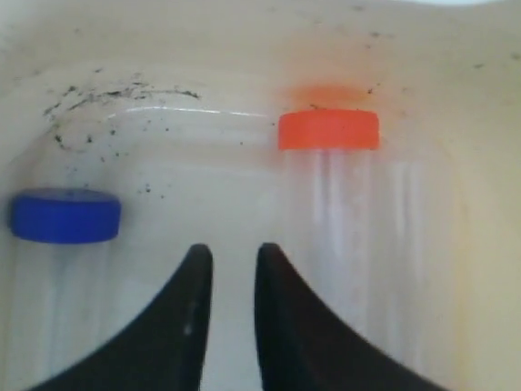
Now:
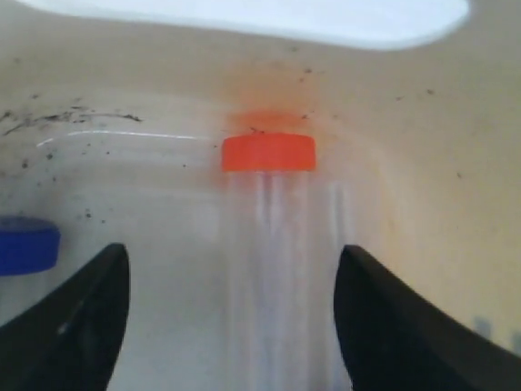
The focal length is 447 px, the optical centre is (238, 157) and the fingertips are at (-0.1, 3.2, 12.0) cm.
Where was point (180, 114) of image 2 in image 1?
[240, 89]
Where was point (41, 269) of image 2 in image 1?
[103, 239]
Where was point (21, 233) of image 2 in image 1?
[84, 203]
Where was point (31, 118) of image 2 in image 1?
[94, 94]
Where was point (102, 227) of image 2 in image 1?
[161, 202]
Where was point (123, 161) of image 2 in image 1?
[181, 137]
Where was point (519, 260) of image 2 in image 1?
out of view
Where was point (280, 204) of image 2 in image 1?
[339, 184]
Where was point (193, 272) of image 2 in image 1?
[249, 251]
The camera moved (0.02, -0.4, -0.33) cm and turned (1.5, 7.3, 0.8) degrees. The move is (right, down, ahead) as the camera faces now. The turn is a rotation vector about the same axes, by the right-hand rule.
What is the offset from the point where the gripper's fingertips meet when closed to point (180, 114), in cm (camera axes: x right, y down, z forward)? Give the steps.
Same point in image 1: (240, 89)
Lens distortion: small
With the camera's turn undone = (240, 89) rotated by (-1.5, -7.3, -0.8) degrees = (182, 101)
Parallax in y = 101 − 114 = -13 px
Pixels from centre = 101 − 157 = -56 px
Depth = (focal length × move down − pixels from centre × move ahead) / parallax = (447 × (-0.4) − (-56) × (-0.33)) / (-13) = (-178.8 − 18.48) / (-13) = -197.28 / (-13) = 15.2 cm
Right of the camera = (x − centre x) × depth / focal length = (180 − 238) × 15.2 / 447 = -2.0 cm
Down from the camera = (y − centre y) × depth / focal length = (114 − 157) × 15.2 / 447 = -1.5 cm
From the fingertips = (right, down, depth) − fingertips = (-2.0, -1.5, 15.2) − (-0.1, 3.2, 12.0) = (-1.9, -4.7, 3.2) cm
If I closed now, would that point be between the fingertips? no
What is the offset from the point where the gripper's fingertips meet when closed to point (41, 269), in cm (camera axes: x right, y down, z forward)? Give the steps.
Same point in image 1: (103, 239)
Lens distortion: small
With the camera's turn undone = (103, 239) rotated by (-1.5, -7.3, -0.8) degrees = (38, 258)
Parallax in y = 258 − 269 = -11 px
Pixels from centre = 258 − 157 = 101 px
Depth = (focal length × move down − pixels from centre × move ahead) / parallax = (447 × (-0.4) − 101 × (-0.33)) / (-11) = (-178.8 − (-33.33)) / (-11) = -145.47 / (-11) = 13.2 cm
Right of the camera = (x − centre x) × depth / focal length = (41 − 238) × 13.2 / 447 = -5.8 cm
Down from the camera = (y − centre y) × depth / focal length = (269 − 157) × 13.2 / 447 = 3.3 cm
From the fingertips = (right, down, depth) − fingertips = (-5.8, 3.3, 13.2) − (-0.1, 3.2, 12.0) = (-5.7, 0.1, 1.2) cm
If I closed now, would that point be between the fingertips? no
